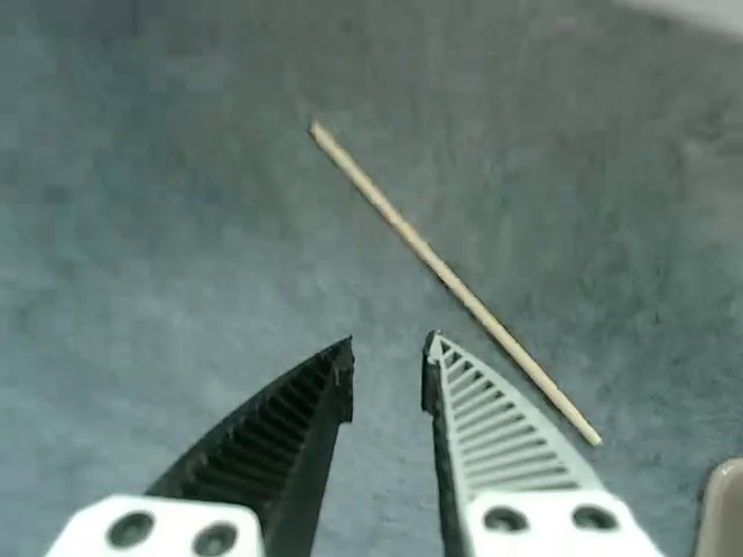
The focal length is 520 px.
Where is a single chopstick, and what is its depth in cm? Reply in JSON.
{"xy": [447, 280], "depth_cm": 23.7}
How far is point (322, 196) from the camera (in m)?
0.252
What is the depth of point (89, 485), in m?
0.213
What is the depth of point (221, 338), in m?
0.229
